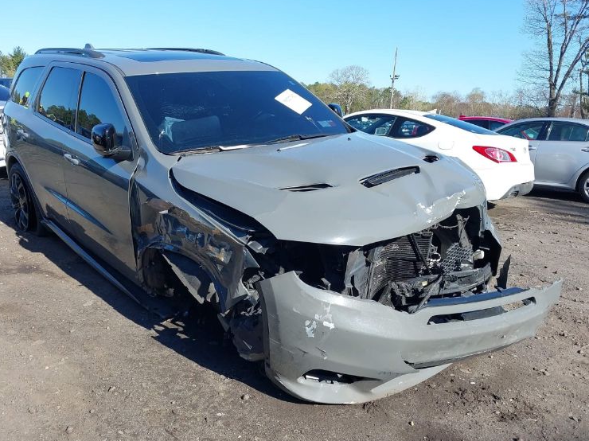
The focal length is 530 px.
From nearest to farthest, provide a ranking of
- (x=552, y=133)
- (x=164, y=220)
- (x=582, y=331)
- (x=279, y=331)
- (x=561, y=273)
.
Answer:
(x=279, y=331)
(x=164, y=220)
(x=582, y=331)
(x=561, y=273)
(x=552, y=133)

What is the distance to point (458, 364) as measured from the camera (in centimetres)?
345

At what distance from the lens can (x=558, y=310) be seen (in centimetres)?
435

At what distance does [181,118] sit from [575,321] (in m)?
3.32

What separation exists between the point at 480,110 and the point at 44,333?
46.8 metres

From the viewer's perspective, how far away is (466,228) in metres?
3.45

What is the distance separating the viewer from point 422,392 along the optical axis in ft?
10.3

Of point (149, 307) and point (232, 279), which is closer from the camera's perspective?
point (232, 279)

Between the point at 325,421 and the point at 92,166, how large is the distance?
2439 mm

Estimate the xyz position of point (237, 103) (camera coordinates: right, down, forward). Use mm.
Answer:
(-425, -870, 3943)

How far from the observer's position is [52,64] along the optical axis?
503 centimetres

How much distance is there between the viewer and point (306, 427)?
2.76 m

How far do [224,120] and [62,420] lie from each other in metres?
2.15

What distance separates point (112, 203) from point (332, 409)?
2.00 m

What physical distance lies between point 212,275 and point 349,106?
4579 cm

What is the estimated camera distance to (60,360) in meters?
3.35

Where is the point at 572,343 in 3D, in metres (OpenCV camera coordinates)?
(1.95, 0.86, 3.79)

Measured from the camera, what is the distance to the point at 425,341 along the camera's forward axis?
8.45 ft

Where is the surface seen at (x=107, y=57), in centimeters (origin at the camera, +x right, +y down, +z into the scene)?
(-151, -131, 423)

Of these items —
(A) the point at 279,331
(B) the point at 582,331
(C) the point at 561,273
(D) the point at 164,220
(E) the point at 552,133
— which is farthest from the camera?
(E) the point at 552,133

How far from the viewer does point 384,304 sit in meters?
2.83

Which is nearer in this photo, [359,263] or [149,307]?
[359,263]

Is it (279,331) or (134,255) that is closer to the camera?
(279,331)
